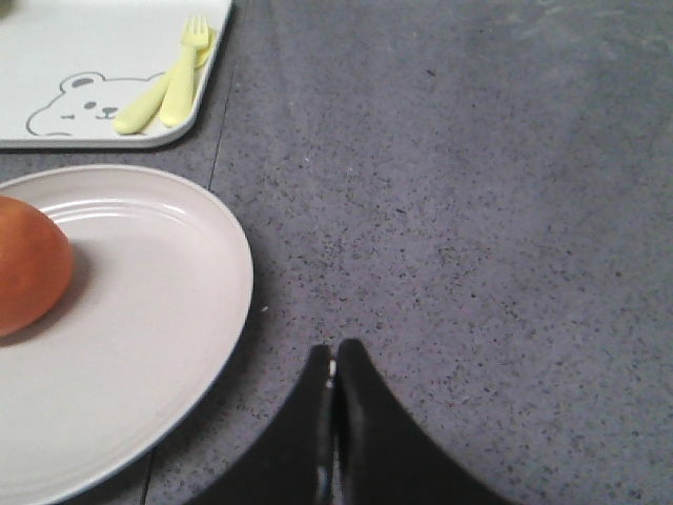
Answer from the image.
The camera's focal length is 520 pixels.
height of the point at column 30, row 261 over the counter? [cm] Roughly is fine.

4 centimetres.

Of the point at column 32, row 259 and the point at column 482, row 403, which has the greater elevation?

The point at column 32, row 259.

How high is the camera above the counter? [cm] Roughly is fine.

23 centimetres.

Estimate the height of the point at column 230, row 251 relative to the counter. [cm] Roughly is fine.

2 centimetres.

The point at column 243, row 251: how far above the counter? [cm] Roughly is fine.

3 centimetres.

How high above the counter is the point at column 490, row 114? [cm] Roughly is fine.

0 centimetres.

